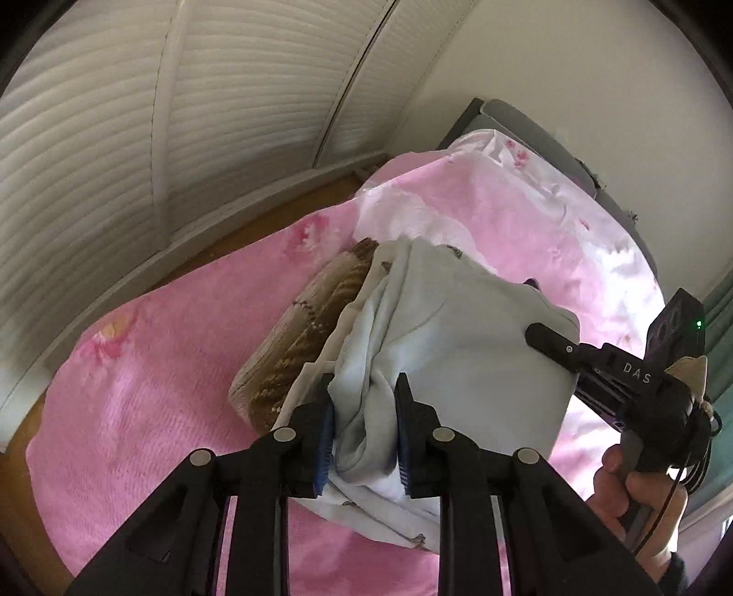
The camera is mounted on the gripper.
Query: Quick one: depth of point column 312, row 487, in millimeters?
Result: 63 millimeters
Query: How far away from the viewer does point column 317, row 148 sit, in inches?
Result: 46.1 inches
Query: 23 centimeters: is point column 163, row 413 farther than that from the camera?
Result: no
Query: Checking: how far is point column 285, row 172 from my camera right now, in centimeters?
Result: 111.4 centimeters
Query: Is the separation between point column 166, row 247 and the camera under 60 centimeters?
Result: no
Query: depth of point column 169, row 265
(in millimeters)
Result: 808 millimeters
